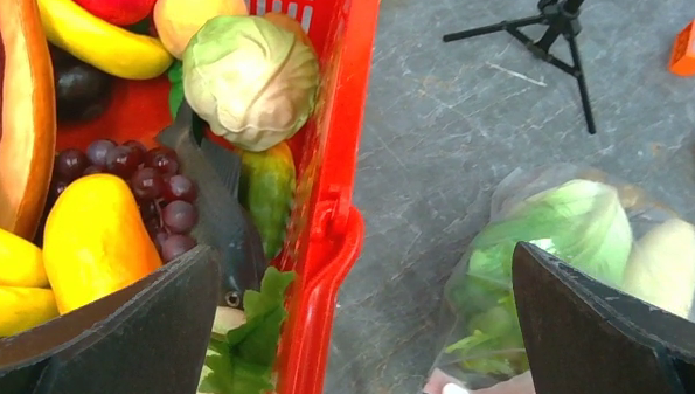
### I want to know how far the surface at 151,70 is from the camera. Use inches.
Roughly 17.0 inches.

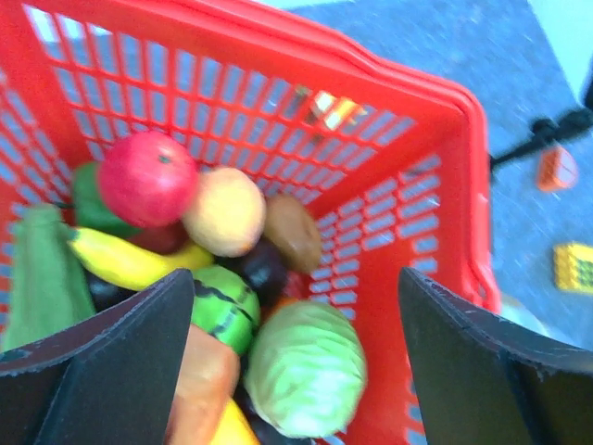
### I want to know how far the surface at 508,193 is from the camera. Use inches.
Roughly 23.1 inches.

